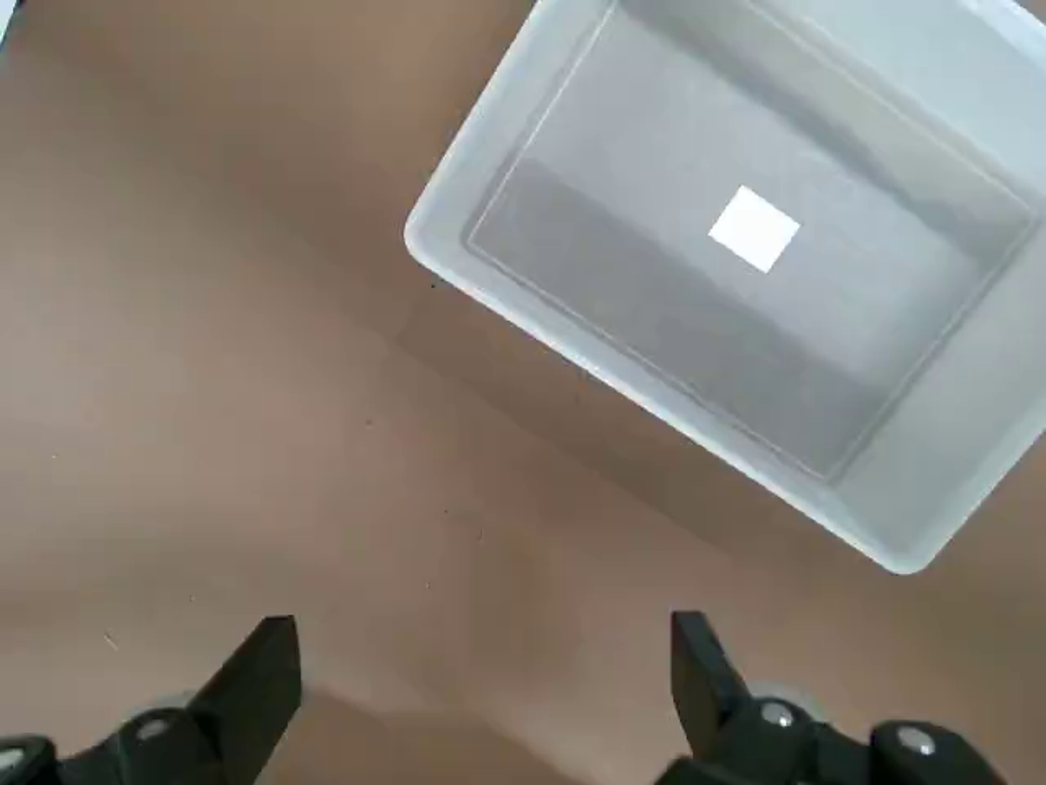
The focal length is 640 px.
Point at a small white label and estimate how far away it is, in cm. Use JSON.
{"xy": [749, 228], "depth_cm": 39.1}
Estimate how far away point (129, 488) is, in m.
0.449
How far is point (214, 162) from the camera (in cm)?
40.1
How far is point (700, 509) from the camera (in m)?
0.431
